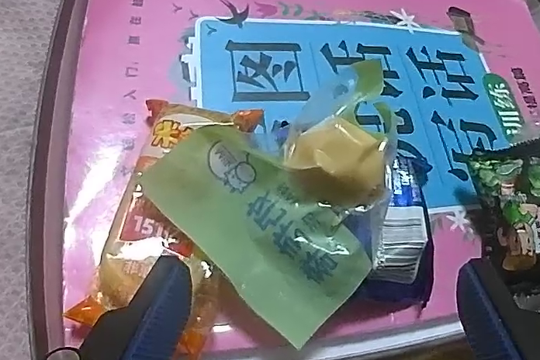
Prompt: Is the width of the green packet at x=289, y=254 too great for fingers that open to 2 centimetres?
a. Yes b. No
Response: a

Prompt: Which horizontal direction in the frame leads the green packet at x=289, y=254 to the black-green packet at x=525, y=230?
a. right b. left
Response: a

